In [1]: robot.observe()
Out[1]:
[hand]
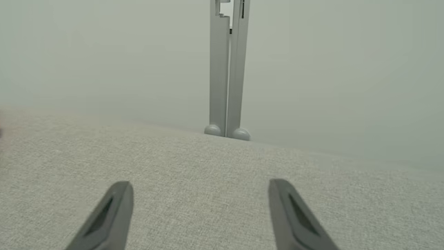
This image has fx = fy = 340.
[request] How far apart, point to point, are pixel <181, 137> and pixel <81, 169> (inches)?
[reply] About 5.6 inches, straight-line.
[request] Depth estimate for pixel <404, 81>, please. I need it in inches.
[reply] 25.1 inches from the camera.
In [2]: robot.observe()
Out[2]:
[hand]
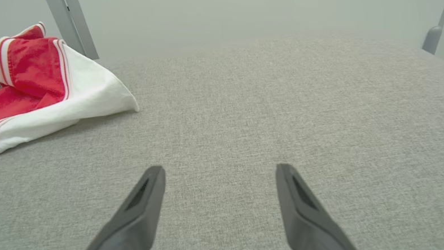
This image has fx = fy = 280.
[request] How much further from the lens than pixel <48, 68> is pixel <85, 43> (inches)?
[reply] by 17.6 inches
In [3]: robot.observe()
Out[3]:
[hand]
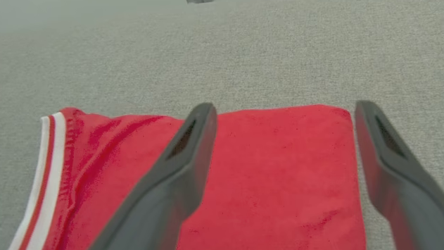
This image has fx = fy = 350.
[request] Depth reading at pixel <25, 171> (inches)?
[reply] 12.4 inches, roughly.
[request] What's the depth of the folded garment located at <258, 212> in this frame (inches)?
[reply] The camera is 7.9 inches from the folded garment located at <258, 212>.
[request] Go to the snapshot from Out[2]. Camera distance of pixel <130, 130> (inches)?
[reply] Pixel <130, 130> sits about 10.5 inches away.
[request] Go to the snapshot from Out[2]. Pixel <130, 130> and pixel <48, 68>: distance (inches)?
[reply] Around 4.9 inches.
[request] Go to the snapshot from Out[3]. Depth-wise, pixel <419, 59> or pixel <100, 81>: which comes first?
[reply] Pixel <419, 59> is the nearer one.
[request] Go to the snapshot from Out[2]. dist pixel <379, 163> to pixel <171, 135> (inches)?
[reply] About 6.9 inches, straight-line.
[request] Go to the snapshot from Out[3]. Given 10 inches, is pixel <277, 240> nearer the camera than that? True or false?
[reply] true
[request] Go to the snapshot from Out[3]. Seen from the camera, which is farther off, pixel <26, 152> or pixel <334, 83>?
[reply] Farther: pixel <26, 152>
